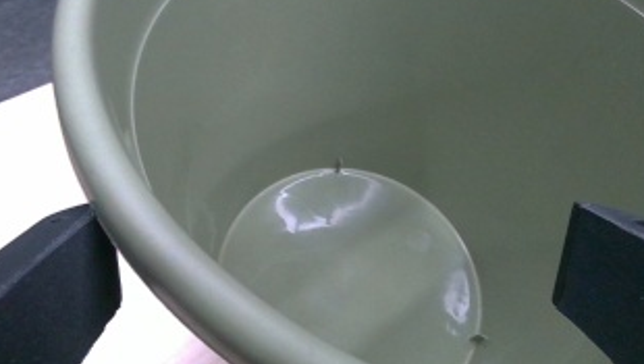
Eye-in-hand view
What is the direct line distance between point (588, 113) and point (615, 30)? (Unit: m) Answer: 0.032 m
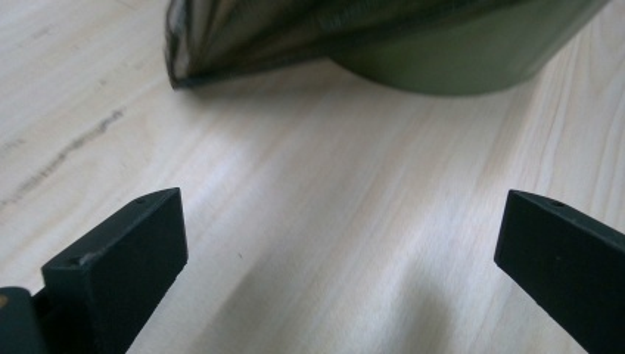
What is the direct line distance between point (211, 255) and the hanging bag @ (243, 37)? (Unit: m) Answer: 0.084 m
